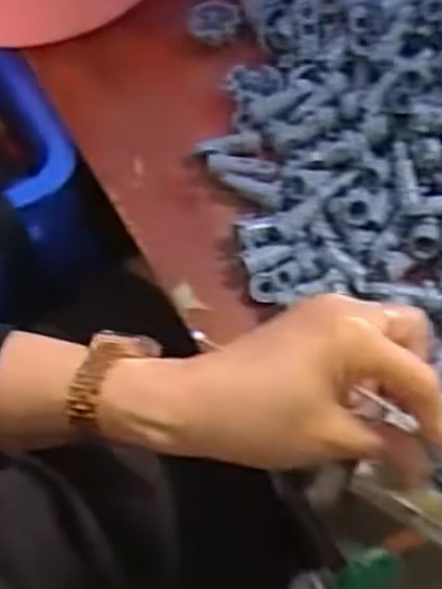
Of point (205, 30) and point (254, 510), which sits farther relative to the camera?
point (205, 30)

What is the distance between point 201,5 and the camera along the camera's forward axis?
614 millimetres

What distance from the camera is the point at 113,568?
50.7cm

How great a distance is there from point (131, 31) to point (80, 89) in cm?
6.1

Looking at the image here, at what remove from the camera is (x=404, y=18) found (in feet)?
1.780

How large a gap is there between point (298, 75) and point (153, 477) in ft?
0.931

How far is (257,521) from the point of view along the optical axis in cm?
50.7

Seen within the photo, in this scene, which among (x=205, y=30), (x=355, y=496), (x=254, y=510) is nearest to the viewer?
(x=355, y=496)

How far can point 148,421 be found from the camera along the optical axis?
358 millimetres

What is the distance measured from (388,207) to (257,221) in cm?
8.2

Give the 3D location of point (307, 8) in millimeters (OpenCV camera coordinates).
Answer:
(61, -201, 584)

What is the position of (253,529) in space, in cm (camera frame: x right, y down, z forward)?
(1.9, 13.9, 50.7)

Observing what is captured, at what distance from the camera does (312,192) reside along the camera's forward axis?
1.688 feet

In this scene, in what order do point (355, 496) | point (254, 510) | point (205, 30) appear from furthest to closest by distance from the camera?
point (205, 30) > point (254, 510) > point (355, 496)

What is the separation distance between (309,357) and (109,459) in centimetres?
21.1

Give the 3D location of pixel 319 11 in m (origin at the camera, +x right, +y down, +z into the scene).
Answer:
(0.068, -0.197, 0.578)

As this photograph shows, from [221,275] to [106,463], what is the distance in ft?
0.438

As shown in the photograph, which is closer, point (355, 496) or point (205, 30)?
point (355, 496)

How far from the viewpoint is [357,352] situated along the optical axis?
0.350 metres

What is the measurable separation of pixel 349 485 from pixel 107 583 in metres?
0.178

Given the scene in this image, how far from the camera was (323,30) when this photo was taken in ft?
1.904

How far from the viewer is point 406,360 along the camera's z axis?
1.162 ft
